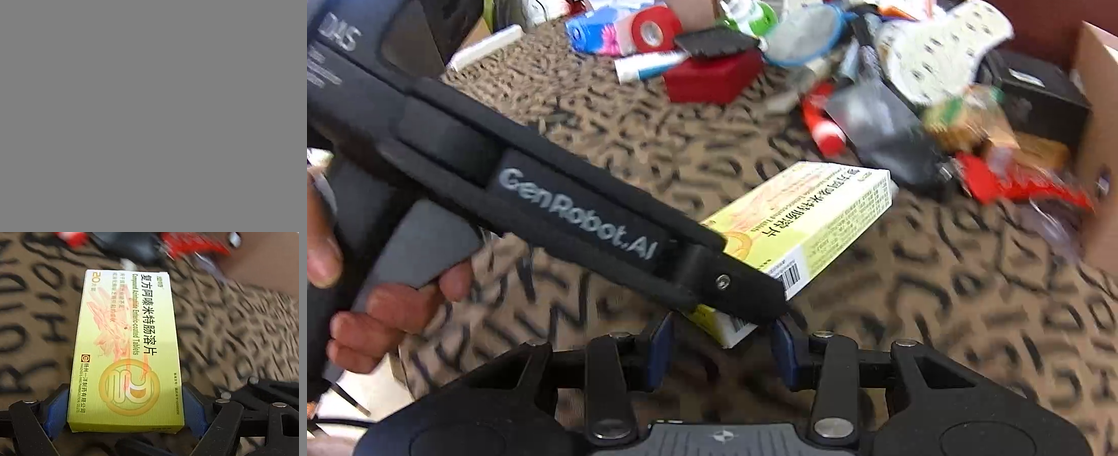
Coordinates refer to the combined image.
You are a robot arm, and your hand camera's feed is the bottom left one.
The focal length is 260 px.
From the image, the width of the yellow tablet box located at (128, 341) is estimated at 6.1 centimetres.
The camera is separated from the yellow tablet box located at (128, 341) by 15.5 centimetres.
